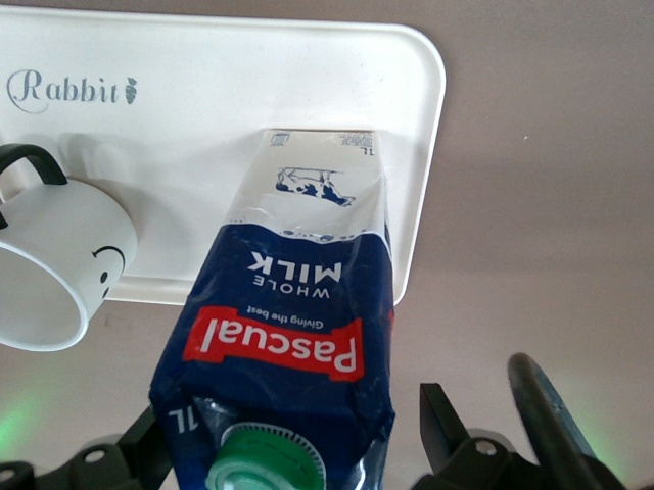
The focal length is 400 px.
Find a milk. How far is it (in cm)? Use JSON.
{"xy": [292, 306], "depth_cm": 13.4}
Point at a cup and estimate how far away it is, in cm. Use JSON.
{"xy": [52, 265], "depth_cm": 22.6}
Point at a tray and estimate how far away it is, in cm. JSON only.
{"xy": [204, 123], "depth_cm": 26.1}
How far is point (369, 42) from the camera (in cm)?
22.4
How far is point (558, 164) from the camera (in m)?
0.266
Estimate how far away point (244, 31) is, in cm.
22.7
